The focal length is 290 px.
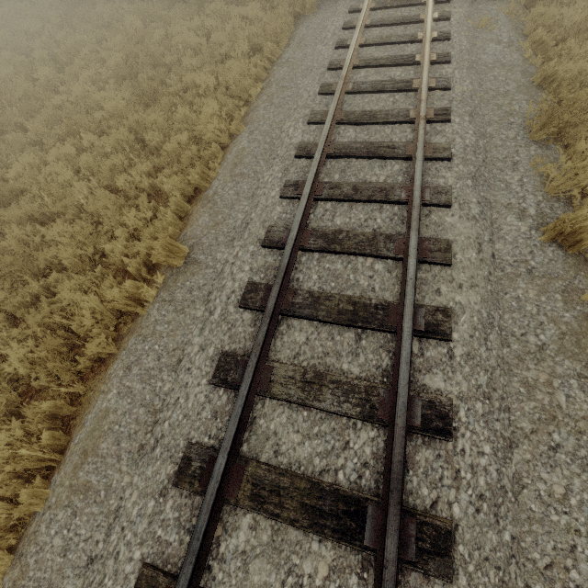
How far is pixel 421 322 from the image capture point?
3260 millimetres

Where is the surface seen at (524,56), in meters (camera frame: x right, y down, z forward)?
(4.69, -4.84, 6.00)

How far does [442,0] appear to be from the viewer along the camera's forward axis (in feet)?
23.7

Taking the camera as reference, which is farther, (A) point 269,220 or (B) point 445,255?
(A) point 269,220

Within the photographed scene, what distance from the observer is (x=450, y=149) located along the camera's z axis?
457 centimetres

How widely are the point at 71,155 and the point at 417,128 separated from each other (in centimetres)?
766

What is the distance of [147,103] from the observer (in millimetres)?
7914

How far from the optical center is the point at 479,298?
3.40 m

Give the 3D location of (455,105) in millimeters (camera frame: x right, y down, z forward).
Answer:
(2849, -3336, 5195)

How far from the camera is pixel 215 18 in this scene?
998cm

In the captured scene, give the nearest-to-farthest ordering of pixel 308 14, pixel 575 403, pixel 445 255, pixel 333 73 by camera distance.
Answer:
1. pixel 575 403
2. pixel 445 255
3. pixel 333 73
4. pixel 308 14

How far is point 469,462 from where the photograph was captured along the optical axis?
2625 millimetres

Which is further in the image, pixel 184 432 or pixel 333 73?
pixel 333 73

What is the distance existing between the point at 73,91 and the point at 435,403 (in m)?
12.1

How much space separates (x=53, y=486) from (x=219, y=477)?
217 cm

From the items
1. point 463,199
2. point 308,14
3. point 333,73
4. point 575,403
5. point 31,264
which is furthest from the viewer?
point 308,14

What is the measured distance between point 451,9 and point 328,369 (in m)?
9.17

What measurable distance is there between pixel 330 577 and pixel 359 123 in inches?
243

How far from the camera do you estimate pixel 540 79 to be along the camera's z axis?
541 centimetres

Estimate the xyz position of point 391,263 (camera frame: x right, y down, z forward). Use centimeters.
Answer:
(126, -40, 378)

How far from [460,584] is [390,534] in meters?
0.64

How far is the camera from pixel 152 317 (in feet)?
13.6
